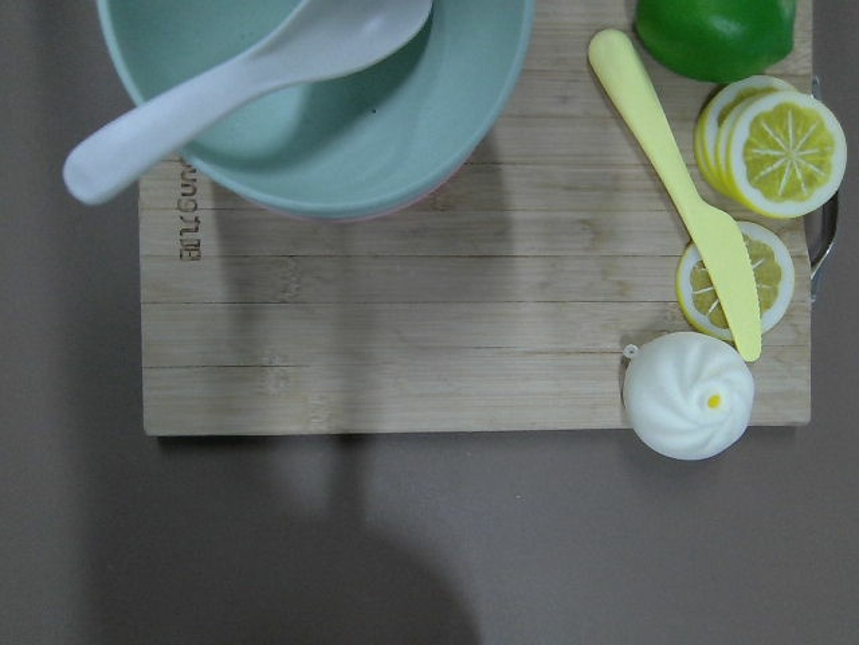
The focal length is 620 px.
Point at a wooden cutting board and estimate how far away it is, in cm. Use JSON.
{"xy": [485, 308], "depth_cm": 30.4}
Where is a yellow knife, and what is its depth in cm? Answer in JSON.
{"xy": [714, 231], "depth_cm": 29.9}
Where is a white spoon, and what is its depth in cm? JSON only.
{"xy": [329, 39], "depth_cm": 22.7}
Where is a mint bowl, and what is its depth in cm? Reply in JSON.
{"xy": [356, 147], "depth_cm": 24.5}
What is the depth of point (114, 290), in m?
0.307
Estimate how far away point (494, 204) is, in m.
0.303
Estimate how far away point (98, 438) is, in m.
0.310
